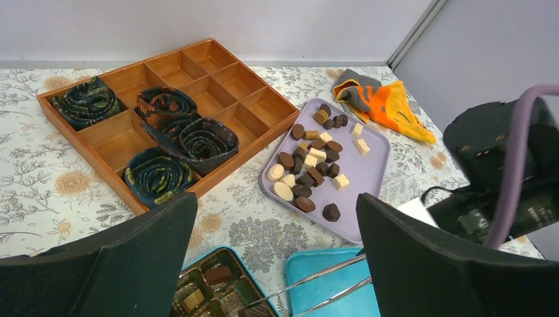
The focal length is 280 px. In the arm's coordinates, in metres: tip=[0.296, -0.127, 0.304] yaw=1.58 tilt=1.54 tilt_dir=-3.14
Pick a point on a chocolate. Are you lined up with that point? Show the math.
Chocolate: at (331, 212)
Where the gripper would land if it went straight down: (214, 298)
Error right in the image: about 0.183 m
Error up in the image: about 0.157 m
Image right, in the arm's axes = (cos(yaw), sin(yaw)) = (cos(1.58), sin(1.58)) = (-0.009, 1.000)
Image up, in the arm's axes = (-sin(yaw), cos(yaw)) = (-1.000, -0.009)
Move = error right * image right + error up * image up = 0.183 * (-0.009, 1.000) + 0.157 * (-1.000, -0.009) = (-0.159, 0.182) m
Goal = tip + move = (0.296, -0.127) + (-0.159, 0.182) = (0.137, 0.055) m
Length of the move = sqrt((-0.159)^2 + 0.182^2) = 0.242 m
Lined up (within 0.02 m)? 0.242 >= 0.02, so no
